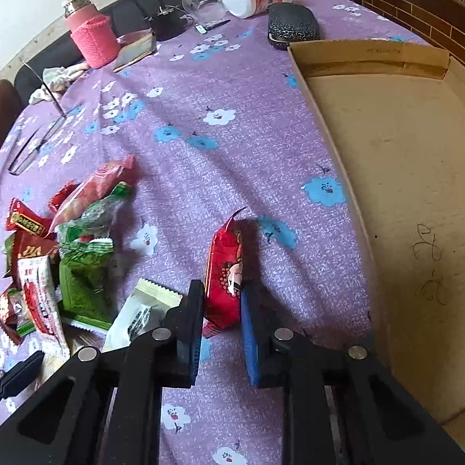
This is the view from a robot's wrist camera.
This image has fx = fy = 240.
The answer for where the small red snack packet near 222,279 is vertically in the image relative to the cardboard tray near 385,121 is down.
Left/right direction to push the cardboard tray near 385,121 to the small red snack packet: left.
